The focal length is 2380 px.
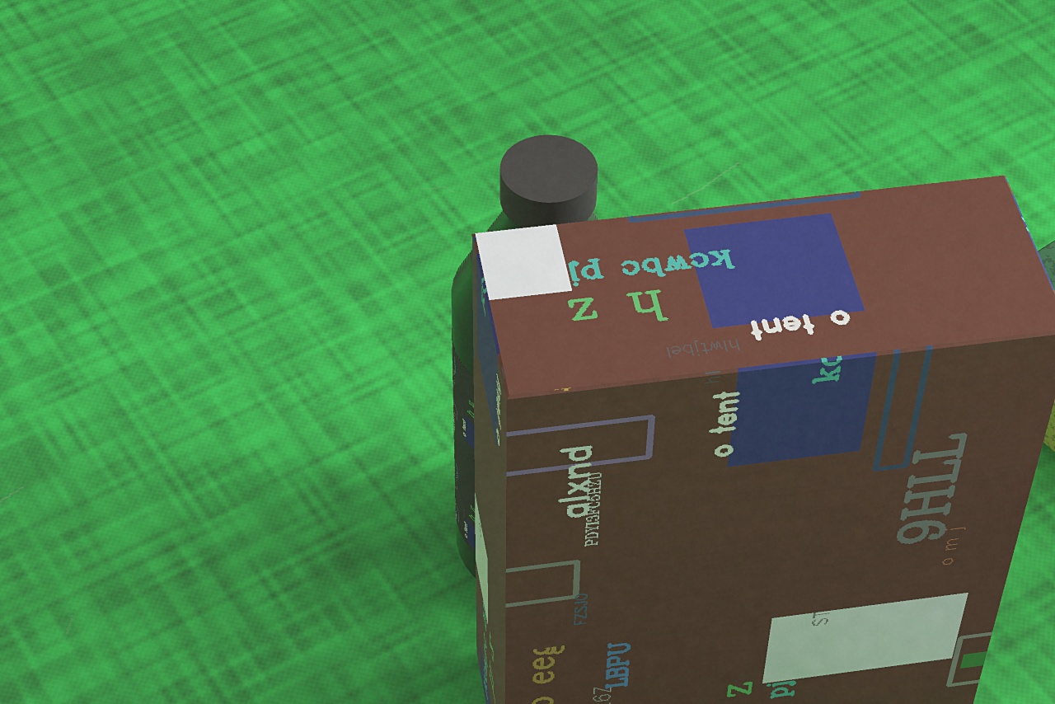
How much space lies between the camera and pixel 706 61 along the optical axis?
103.8 cm

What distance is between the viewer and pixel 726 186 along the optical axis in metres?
0.985

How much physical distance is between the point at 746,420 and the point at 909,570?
0.327 ft

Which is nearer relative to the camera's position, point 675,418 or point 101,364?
point 675,418

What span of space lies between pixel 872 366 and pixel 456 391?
18.6 centimetres

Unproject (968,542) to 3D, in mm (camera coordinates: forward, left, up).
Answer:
(717, -133, -58)

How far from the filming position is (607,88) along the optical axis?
1.025 m

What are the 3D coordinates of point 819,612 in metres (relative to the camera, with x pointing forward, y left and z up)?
(0.731, -0.090, -0.080)

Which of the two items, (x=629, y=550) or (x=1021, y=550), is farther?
(x=1021, y=550)

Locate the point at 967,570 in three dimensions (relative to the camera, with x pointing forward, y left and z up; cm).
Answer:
(72.8, -13.5, -6.7)

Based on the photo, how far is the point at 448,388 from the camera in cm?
91.0

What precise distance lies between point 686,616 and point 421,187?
31.5 cm

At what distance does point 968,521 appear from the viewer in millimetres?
709

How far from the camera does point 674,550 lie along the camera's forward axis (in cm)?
69.5

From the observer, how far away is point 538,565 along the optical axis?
0.690m

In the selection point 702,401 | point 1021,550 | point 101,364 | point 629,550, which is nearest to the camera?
point 702,401

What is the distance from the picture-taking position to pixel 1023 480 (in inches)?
27.47

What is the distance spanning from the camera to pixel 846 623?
2.423 feet

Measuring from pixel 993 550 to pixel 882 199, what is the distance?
0.387ft

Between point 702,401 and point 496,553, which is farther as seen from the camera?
point 496,553

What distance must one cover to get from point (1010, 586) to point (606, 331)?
268mm

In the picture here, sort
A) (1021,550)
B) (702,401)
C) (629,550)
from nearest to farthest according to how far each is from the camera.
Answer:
(702,401)
(629,550)
(1021,550)

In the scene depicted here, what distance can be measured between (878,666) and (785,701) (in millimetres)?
32
